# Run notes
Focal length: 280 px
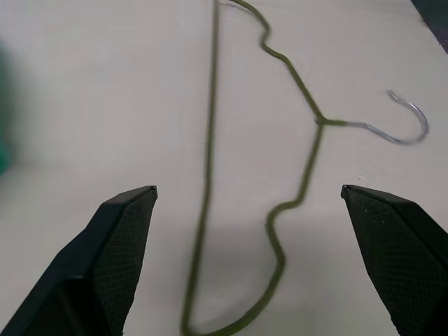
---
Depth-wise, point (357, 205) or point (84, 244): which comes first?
point (84, 244)
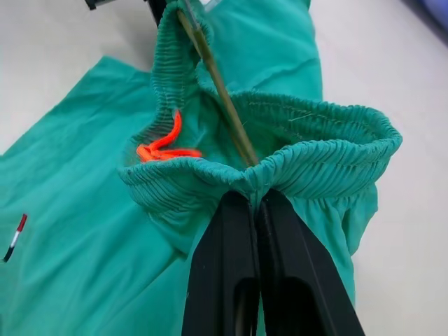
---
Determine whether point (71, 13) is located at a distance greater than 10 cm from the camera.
yes
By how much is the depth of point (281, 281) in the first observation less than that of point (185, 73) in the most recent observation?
4.9 cm
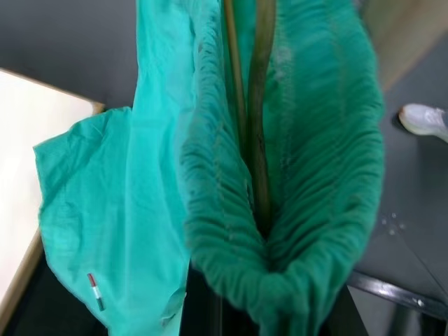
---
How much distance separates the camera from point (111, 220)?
26.4 cm
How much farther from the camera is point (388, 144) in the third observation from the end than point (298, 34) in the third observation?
8.9 cm
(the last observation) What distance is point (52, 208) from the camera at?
26.2 cm
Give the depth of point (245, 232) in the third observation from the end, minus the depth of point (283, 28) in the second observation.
-10.2 cm
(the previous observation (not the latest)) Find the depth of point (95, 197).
17.9 cm
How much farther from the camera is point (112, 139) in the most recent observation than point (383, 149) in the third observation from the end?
8.8 cm
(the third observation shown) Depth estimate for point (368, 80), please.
8.3 cm
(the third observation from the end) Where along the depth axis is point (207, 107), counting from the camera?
19.5 cm
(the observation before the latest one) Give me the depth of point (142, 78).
21.8 cm
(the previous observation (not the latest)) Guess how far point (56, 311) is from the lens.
16.0 cm
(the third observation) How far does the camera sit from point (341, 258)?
6.3 cm
